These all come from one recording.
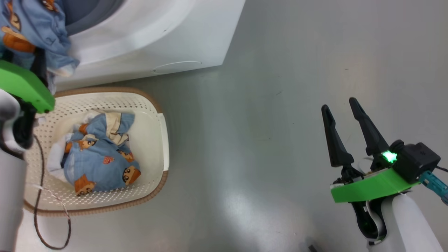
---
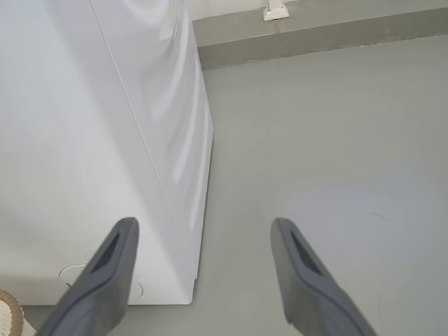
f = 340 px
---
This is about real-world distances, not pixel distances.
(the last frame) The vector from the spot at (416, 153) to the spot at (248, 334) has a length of 40.8 centimetres.
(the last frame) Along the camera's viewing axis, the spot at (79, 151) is 25.3 centimetres out.
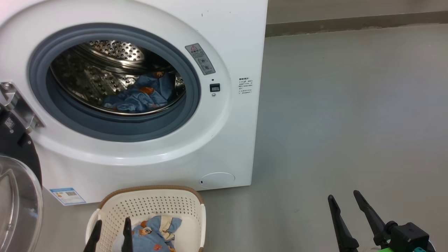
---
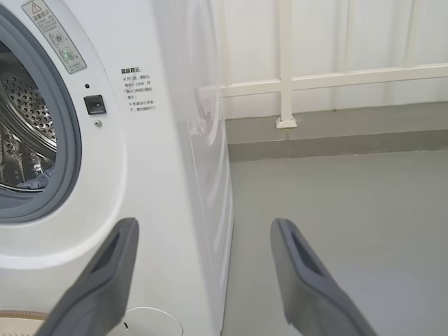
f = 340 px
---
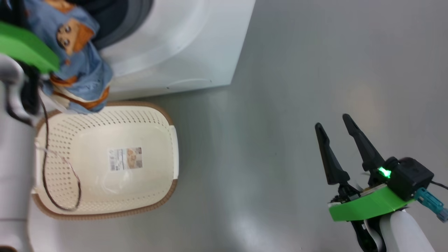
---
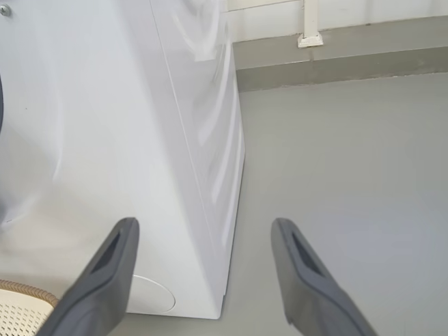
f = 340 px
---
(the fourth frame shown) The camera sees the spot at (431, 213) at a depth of 81.8 centimetres.
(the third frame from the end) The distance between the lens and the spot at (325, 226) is 82.1 centimetres.
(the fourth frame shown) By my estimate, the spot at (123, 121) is 36.1 centimetres from the camera.
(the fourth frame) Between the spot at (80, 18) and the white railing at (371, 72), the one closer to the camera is the spot at (80, 18).
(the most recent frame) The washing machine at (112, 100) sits 24.4 centimetres from the camera.
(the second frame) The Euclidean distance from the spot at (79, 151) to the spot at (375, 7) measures 90.0 centimetres.
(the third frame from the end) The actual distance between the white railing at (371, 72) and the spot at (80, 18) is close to 101.1 centimetres.
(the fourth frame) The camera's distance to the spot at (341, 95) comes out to 122.8 centimetres.
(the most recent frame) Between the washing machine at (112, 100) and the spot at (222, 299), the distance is 33.2 centimetres.
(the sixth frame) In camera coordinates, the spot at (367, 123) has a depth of 76.1 centimetres.
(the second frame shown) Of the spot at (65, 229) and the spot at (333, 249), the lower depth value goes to the spot at (65, 229).
